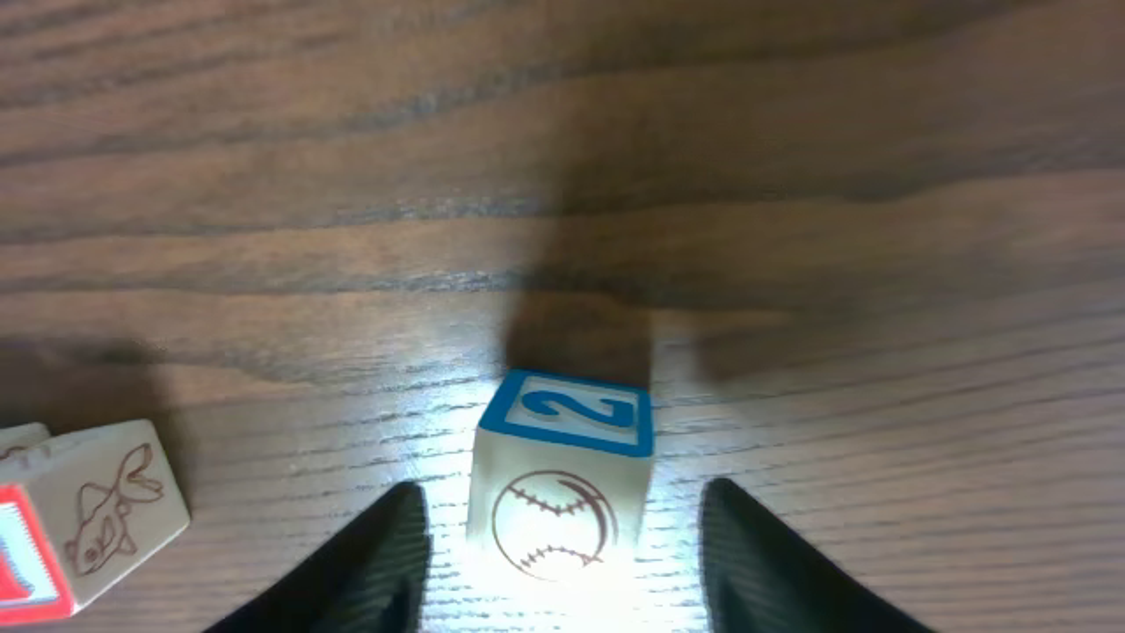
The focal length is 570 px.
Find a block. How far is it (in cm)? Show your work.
Location: (92, 502)
Endpoints: (66, 434), (99, 594)
Size in the image = sqrt((99 - 66)^2 + (594 - 434)^2) = 163 px
True size: about 3.7 cm
Distance = focal length * true size / size in the image = 570 * 3.7 / 163 = 12.9 cm
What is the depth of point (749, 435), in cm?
11.7
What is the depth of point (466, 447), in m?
0.13
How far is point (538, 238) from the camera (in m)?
0.11
